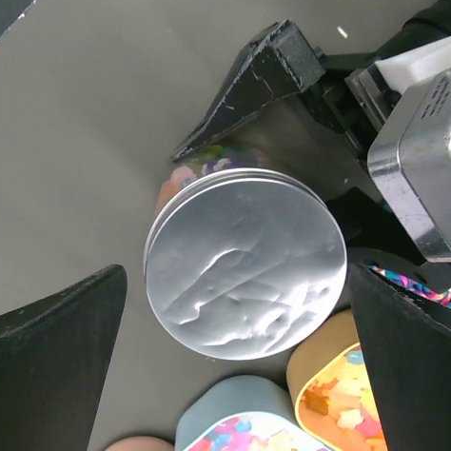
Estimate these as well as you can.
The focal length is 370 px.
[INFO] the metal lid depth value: 6 inches
